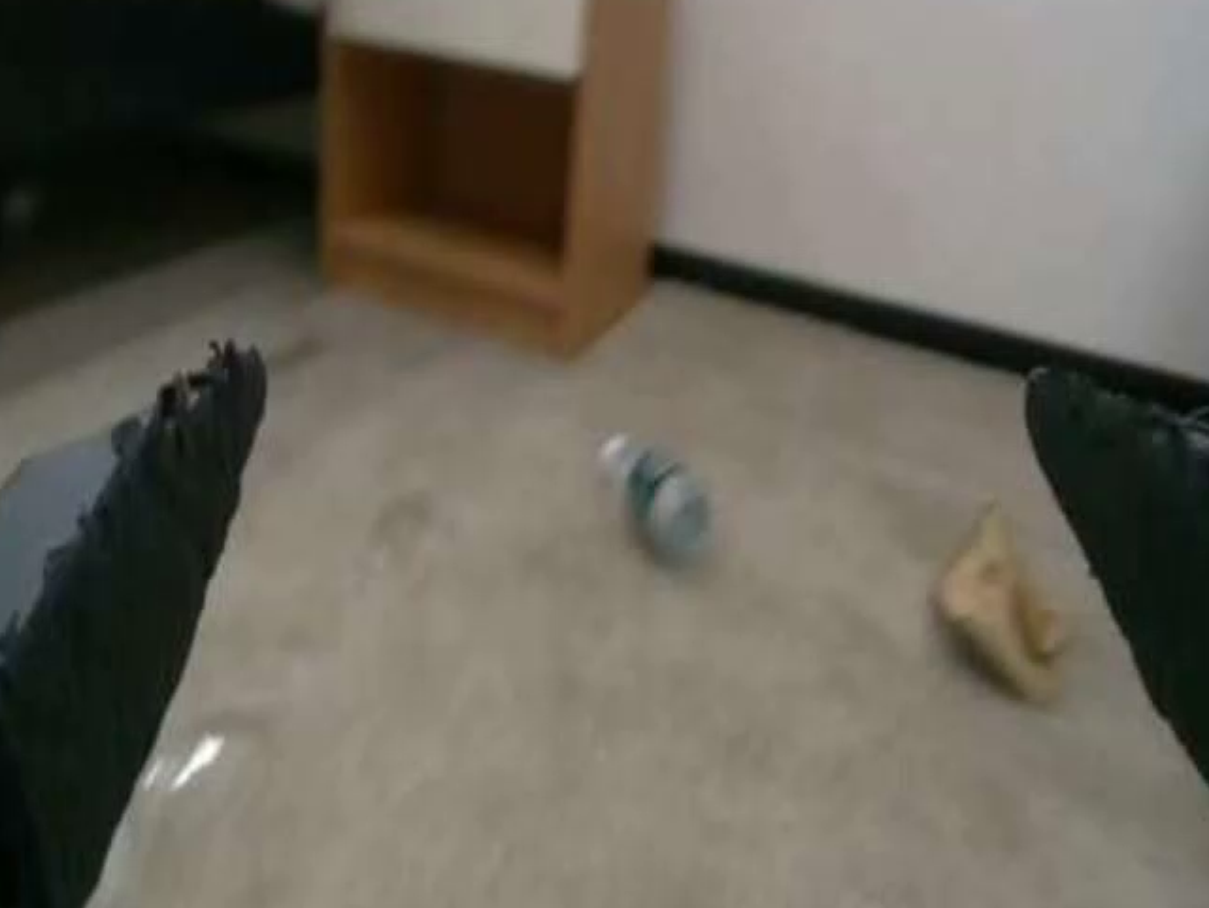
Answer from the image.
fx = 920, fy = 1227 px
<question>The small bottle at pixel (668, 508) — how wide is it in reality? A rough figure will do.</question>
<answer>6 centimeters</answer>
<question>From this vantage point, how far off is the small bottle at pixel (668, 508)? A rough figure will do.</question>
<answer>83 centimeters</answer>
